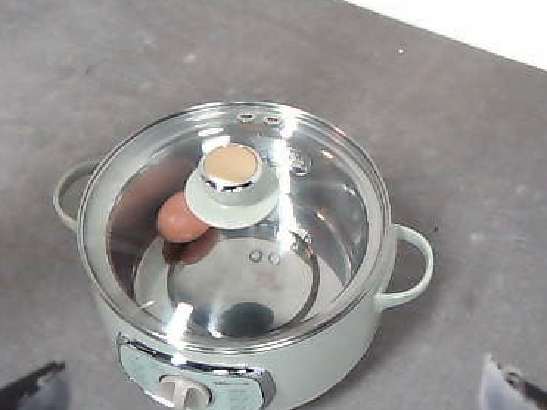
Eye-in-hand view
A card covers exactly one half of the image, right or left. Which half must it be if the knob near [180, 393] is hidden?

left

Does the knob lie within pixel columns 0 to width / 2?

yes

